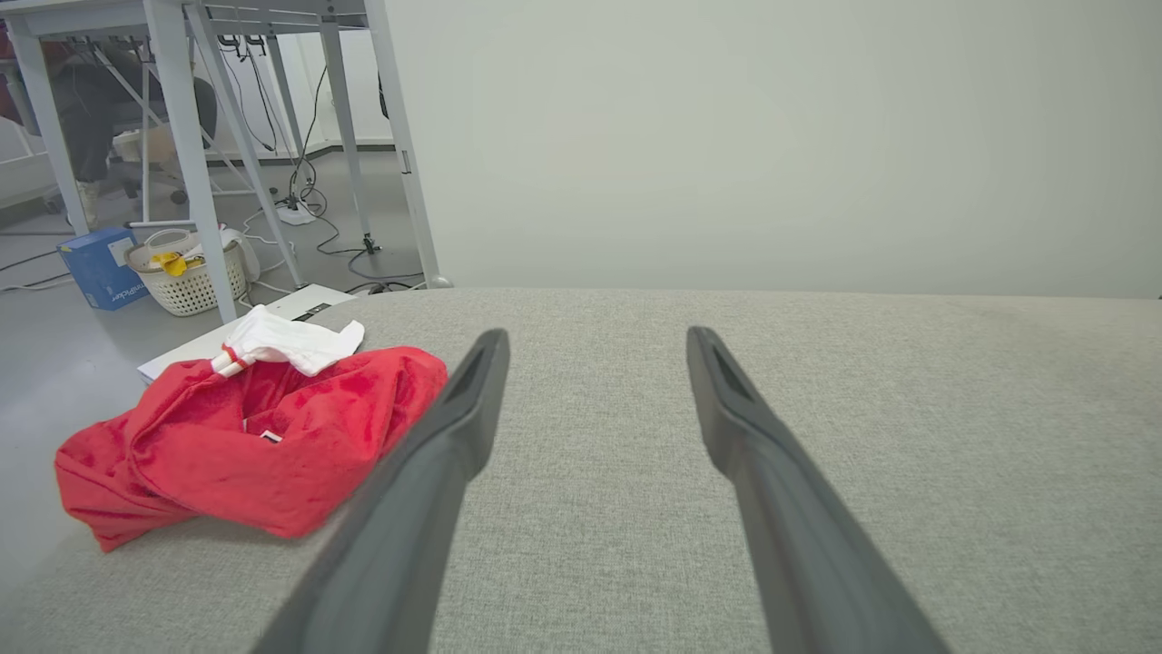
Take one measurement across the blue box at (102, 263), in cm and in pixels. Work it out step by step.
Real span ≈ 20.0 cm
Endpoints: (92, 233), (117, 308)
Apparent span = √((117 − 92)² + (308 − 233)²) = 79 px
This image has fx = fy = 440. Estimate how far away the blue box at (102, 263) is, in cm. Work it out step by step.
Distance = focal length × real span ÷ apparent span = 440 × 20.0 ÷ 79 = 111.4 cm
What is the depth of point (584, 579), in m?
0.200
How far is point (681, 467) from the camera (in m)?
0.248
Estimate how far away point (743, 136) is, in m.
0.549
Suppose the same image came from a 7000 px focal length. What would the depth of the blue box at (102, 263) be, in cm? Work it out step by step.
Distance = focal length × real span ÷ apparent span = 7000 × 20.0 ÷ 79 = 1772.2 cm
